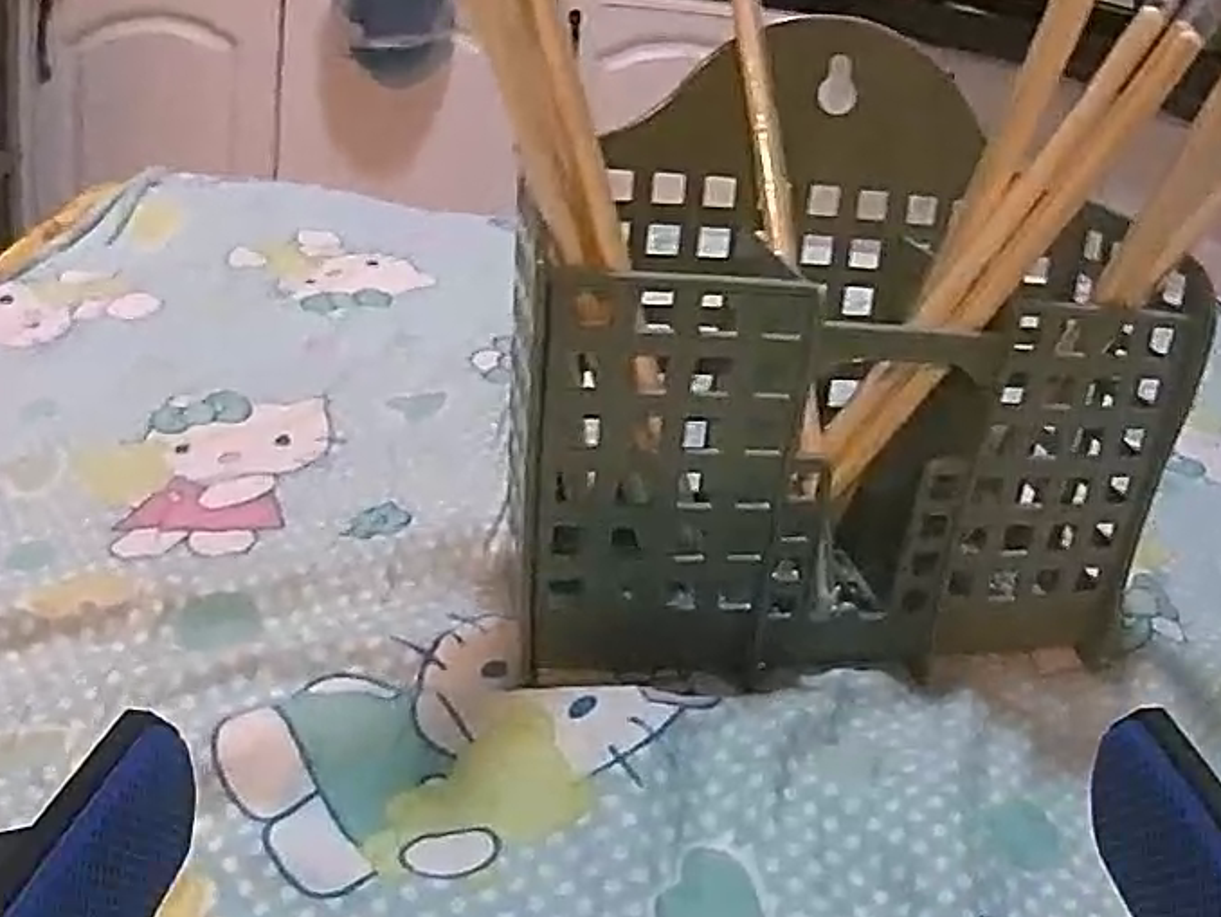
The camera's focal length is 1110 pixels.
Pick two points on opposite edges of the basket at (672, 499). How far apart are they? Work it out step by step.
Physical size ≈ 17.7 cm
Edge pixels: (860, 662), (865, 23)
Size in the image = sqrt((865 - 860)^2 + (662 - 23)^2) = 639 px
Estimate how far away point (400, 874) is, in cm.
20.4
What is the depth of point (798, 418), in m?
0.256
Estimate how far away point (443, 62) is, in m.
1.586
